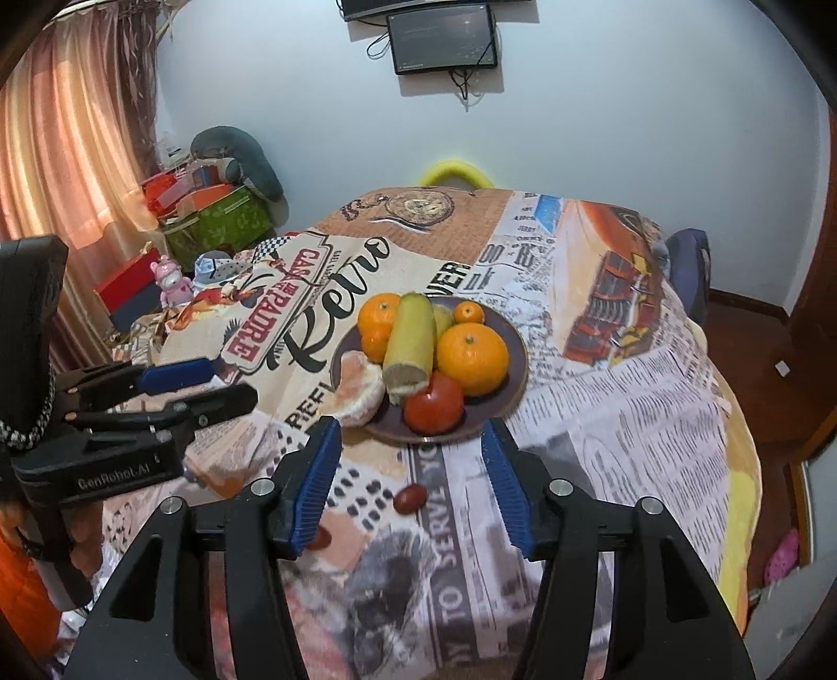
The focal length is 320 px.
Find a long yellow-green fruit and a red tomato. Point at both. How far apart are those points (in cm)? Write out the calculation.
Long yellow-green fruit: pixel (410, 340), depth ≈ 24.1 cm
Red tomato: pixel (433, 403), depth ≈ 23.9 cm
Difference in the image plane ≈ 5.0 cm
Depth difference = 24.1 − 23.9 = 0.2 cm
Straight-line distance = √(difference in the image plane² + depth difference²) = √(5.0² + 0.2²) = 5.0 cm
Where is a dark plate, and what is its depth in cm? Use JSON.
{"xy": [515, 335], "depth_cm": 32.2}
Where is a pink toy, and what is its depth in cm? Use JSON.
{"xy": [172, 282], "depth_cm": 78.8}
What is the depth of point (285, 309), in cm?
43.2
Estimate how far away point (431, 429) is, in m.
0.245
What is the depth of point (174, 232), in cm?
122.4
